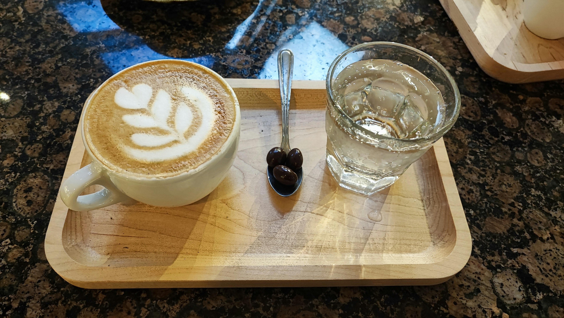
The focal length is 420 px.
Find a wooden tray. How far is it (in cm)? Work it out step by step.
Position in the image: (272, 221)
Edge pixels: (48, 235), (461, 208)
Span in the image = √((461 - 48)² + (235 - 208)²) = 414 px
True span ≈ 27.3 cm
Distance from the camera = focal length × true span / span in the image = 420 × 27.3 / 414 = 27.7 cm
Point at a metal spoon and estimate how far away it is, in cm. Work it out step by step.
Position in the image: (286, 120)
Edge pixels: (285, 195), (286, 48)
Span in the image = √((286 - 285)² + (195 - 48)²) = 147 px
True span ≈ 11.5 cm
Distance from the camera = focal length × true span / span in the image = 420 × 11.5 / 147 = 32.9 cm
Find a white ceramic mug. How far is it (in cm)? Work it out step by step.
Position in the image: (149, 186)
Edge pixels: (59, 193), (234, 159)
Span in the image = √((234 - 59)² + (193 - 159)²) = 178 px
True span ≈ 10.5 cm
Distance from the camera = focal length × true span / span in the image = 420 × 10.5 / 178 = 24.8 cm
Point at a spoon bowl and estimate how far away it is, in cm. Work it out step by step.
Position in the image: (284, 187)
Edge pixels: (268, 182), (300, 183)
Span in the image = √((300 - 268)² + (183 - 182)²) = 32 px
True span ≈ 2.2 cm
Distance from the camera = focal length × true span / span in the image = 420 × 2.2 / 32 = 28.9 cm
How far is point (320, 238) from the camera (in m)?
0.27
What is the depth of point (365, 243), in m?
0.28
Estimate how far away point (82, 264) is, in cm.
25.4
